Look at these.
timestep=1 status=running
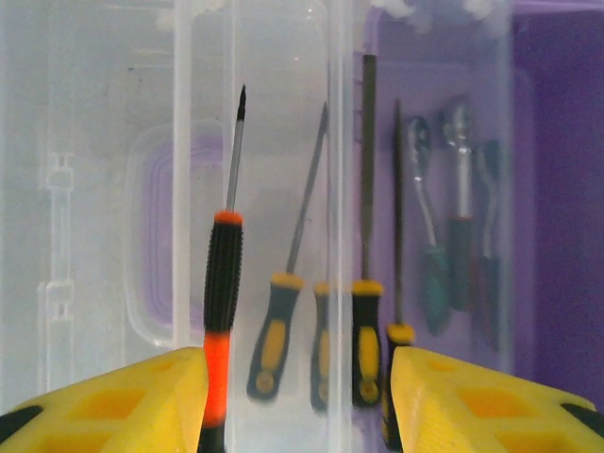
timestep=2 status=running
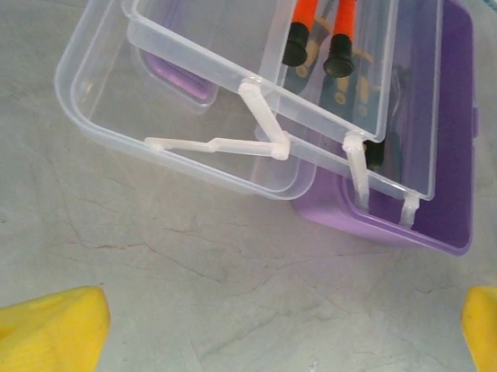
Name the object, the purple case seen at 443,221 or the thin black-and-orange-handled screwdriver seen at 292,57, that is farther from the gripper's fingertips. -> the purple case
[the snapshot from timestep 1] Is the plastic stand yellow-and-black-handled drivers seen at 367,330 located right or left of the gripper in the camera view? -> right
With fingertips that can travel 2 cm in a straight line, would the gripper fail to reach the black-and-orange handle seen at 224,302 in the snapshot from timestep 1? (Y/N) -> Y
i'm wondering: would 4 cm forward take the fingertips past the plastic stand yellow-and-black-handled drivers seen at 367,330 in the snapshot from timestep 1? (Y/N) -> N
